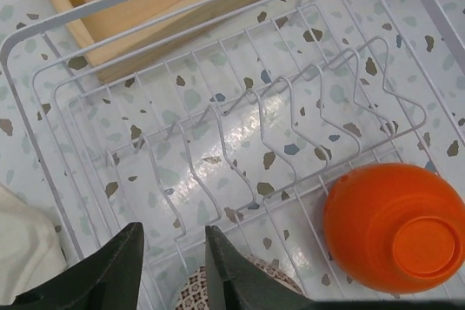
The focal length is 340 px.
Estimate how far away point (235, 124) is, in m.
0.348
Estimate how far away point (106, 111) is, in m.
0.346
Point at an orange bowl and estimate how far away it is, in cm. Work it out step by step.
Position in the image: (394, 217)
Opposite edges: (394, 164), (394, 292)
Size in the image = 292 - 164 = 128 px
Real size ≈ 10.2 cm
Depth = focal length * real size / size in the image = 340 * 10.2 / 128 = 27.1 cm
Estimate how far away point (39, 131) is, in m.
0.342
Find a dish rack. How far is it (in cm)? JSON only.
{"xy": [232, 134], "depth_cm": 34.6}
